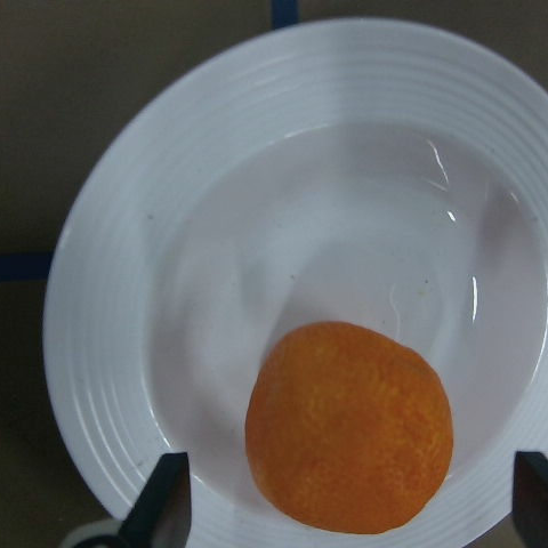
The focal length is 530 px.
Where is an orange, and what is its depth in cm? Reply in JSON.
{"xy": [349, 433], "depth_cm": 17.1}
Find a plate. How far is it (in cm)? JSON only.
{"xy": [372, 174], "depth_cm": 19.9}
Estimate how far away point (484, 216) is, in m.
0.212
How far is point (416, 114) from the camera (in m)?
0.183
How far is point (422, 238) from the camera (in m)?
0.221
